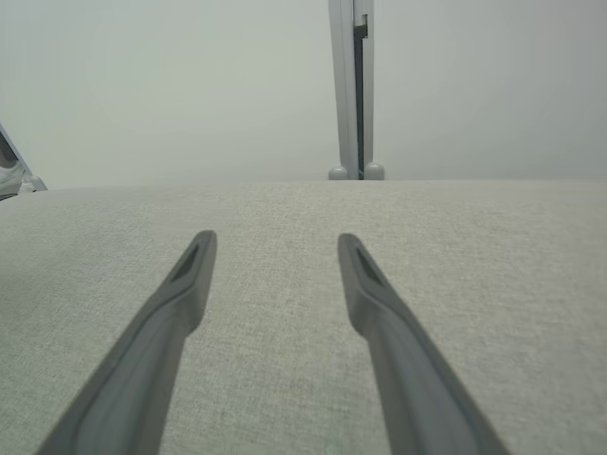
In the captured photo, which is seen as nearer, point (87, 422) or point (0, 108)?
point (87, 422)

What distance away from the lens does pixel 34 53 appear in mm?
630

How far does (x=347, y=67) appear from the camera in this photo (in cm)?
52.6

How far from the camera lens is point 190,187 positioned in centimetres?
38.8

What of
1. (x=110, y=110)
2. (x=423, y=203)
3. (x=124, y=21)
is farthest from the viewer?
(x=110, y=110)

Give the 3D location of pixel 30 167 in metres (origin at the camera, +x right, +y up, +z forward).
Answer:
(-0.848, 0.188, 0.866)

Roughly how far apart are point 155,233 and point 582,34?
629mm

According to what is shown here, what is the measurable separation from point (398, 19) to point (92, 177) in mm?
847

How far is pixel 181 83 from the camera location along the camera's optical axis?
600mm

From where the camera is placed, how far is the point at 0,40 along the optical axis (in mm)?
629

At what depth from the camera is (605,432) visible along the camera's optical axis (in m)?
0.127

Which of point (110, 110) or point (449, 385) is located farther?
point (110, 110)

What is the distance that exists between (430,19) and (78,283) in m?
0.574

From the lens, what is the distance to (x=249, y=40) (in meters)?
0.529

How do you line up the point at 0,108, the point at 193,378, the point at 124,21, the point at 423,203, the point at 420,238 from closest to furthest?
the point at 193,378
the point at 420,238
the point at 423,203
the point at 124,21
the point at 0,108

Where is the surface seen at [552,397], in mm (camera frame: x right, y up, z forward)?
(111, -76, 140)

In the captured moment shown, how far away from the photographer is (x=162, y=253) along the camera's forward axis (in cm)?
25.8

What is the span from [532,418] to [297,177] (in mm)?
579

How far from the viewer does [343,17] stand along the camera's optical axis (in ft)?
1.593

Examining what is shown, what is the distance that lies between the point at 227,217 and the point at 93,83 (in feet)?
2.022

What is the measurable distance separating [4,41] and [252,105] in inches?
24.95

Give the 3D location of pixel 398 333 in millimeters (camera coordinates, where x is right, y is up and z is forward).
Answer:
(22, -24, 72)

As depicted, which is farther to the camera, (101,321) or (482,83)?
(482,83)
